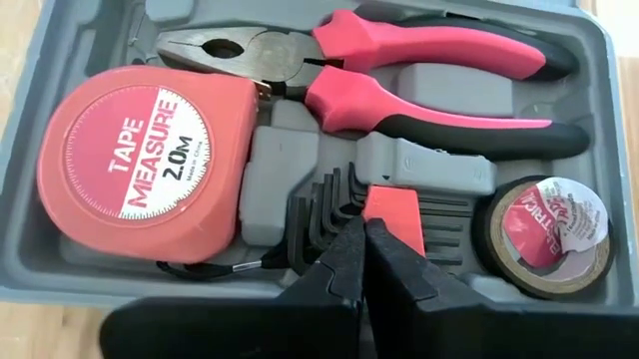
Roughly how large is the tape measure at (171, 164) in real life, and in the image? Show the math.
True size ≈ 6.0 cm
Edge pixels: (42, 145), (241, 175)
Size in the image = sqrt((241 - 42)^2 + (175 - 145)^2) = 201 px
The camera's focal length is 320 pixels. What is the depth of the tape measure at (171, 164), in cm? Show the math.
Depth = focal length * true size / size in the image = 320 * 6.0 / 201 = 9.6 cm
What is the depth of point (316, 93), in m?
0.121
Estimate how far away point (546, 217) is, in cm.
12.1
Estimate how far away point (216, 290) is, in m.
0.109
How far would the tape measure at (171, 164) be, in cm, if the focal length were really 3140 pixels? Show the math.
Depth = focal length * true size / size in the image = 3140 * 6.0 / 201 = 93.7 cm
